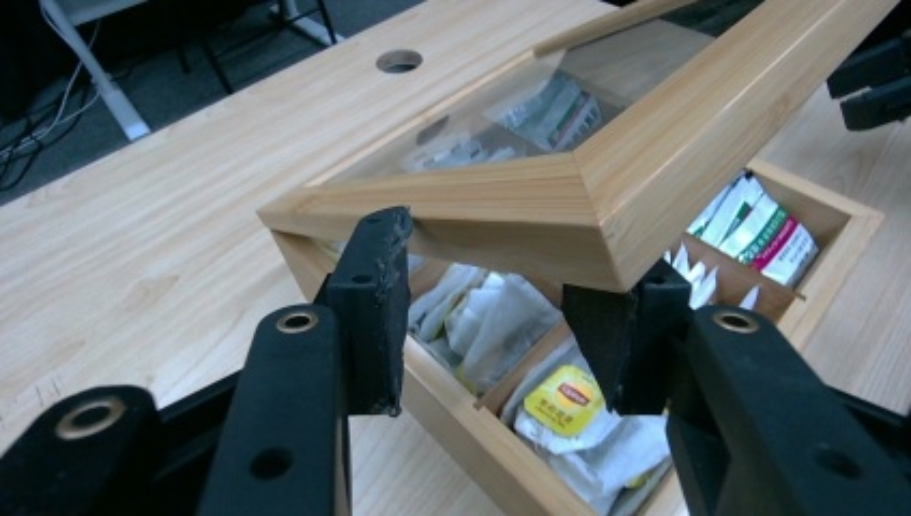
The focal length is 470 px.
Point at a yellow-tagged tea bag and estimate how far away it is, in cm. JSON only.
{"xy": [564, 403], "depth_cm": 19.8}
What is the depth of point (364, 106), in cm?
45.0
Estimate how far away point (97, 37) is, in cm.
172.4
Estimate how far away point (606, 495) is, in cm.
18.0
